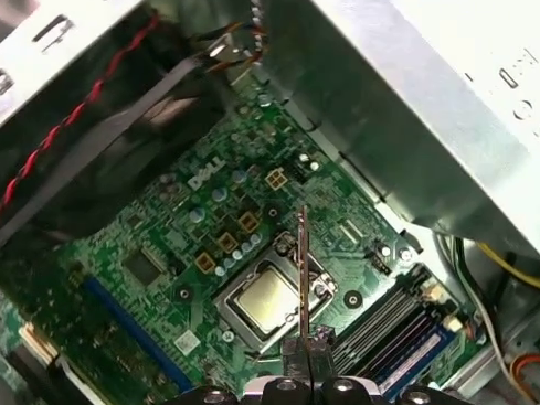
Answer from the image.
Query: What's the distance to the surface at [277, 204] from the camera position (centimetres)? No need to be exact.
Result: 28 centimetres
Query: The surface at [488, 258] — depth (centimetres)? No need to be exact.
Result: 29 centimetres
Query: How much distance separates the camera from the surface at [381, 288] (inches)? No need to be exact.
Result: 11 inches
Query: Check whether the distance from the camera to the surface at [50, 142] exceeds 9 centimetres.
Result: yes
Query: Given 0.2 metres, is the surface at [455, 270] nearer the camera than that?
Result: no
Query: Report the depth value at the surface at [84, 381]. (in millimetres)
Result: 208 millimetres
